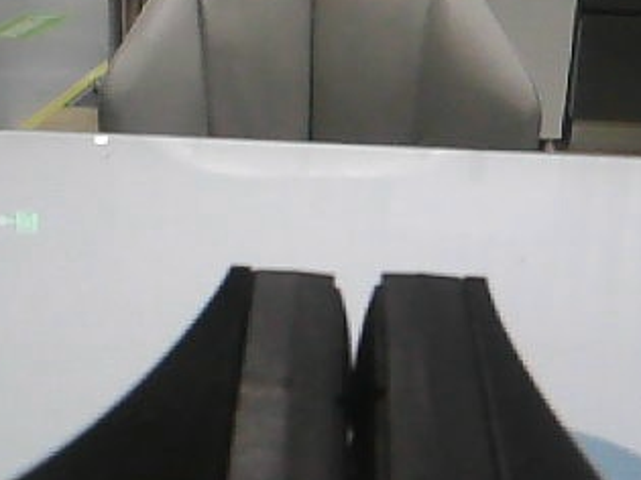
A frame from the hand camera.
Q1. If I'm looking through this camera, how far away is the spot at (467, 226)? [centimeters] A rough figure will do. Just the number.
A1. 75

Q2. Between the spot at (481, 180) and the spot at (416, 377), which is nearer the lens?
A2. spot at (416, 377)

Q3. Which one is deeper in the image, the spot at (477, 11) or the spot at (310, 173)?
A3. spot at (477, 11)

Q4. Please report the distance between the lens and the spot at (137, 277). [centimeters] A rough figure will do. Just the number.
A4. 65

Q5. What is the distance between the camera and the spot at (639, 291)? [centimeters] A rough figure will do. Just the number.
A5. 65

Q6. How far is the spot at (137, 277) away from the spot at (639, 291)? [centimeters] A rough figure will do. Just the number.
A6. 33

